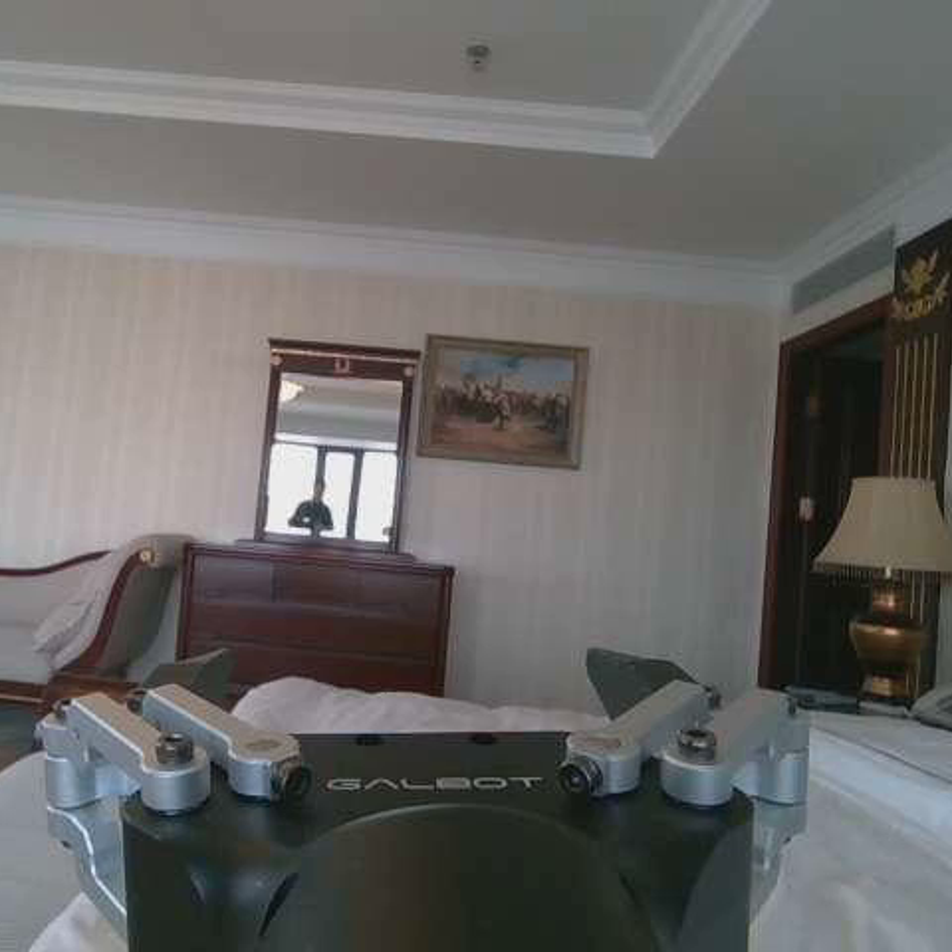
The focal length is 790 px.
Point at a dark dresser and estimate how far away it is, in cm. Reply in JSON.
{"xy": [336, 615], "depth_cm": 328.6}
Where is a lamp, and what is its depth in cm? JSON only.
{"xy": [891, 544], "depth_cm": 240.3}
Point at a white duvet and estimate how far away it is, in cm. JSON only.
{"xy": [891, 871], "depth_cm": 102.3}
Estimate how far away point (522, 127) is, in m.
2.876
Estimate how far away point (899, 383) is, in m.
2.844
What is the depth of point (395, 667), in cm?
326.7
